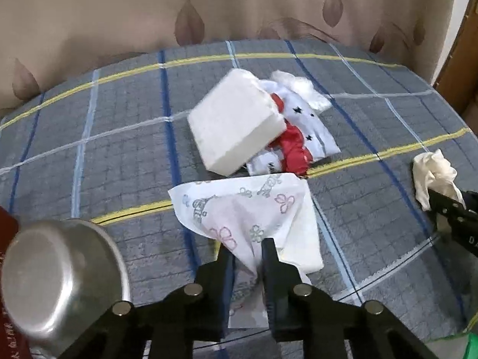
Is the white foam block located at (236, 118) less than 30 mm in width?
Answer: No
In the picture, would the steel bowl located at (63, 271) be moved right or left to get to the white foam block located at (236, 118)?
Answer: Right
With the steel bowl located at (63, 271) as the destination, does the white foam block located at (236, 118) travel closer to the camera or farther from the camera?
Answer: Closer
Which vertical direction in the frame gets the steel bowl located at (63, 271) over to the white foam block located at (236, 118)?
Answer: Up
